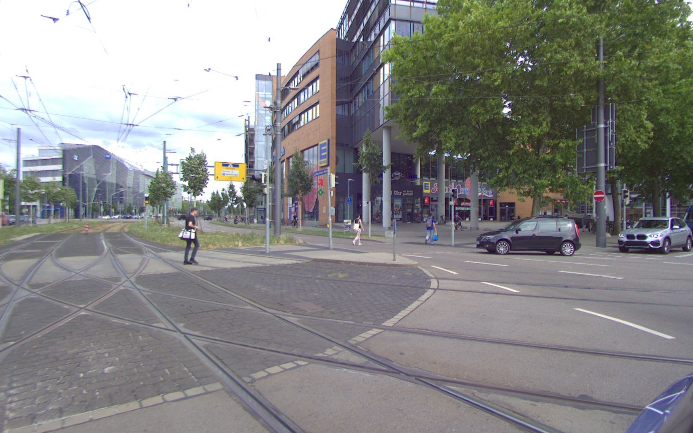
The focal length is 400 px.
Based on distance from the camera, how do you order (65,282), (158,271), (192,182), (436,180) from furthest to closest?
(436,180) → (192,182) → (158,271) → (65,282)

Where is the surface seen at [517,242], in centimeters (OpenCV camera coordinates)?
(712, 102, 1658)

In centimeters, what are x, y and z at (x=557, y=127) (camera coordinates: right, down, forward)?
(1342, -545, 2531)

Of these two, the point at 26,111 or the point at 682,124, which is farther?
the point at 682,124

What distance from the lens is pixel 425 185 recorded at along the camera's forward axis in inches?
2268

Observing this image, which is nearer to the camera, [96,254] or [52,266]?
[52,266]

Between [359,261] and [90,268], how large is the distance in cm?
771

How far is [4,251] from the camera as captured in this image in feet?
52.6

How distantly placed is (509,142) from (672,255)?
39.3ft

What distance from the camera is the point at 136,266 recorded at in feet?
37.5

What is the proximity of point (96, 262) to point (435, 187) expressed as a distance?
51.2 meters

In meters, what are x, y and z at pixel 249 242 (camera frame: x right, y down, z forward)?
(-4.84, 1.25, 19.66)

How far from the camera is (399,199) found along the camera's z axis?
4947 cm

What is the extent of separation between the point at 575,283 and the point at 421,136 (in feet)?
70.8

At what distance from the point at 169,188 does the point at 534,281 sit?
36.1m

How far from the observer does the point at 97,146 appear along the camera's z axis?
1019 inches

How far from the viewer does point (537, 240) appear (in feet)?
54.2

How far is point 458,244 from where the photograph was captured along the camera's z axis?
22.2 m

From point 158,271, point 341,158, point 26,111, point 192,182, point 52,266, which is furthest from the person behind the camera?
point 341,158

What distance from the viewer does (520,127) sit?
23.3 meters

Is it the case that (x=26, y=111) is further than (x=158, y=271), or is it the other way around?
(x=26, y=111)

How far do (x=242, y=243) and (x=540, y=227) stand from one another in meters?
13.3

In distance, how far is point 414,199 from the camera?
49796mm
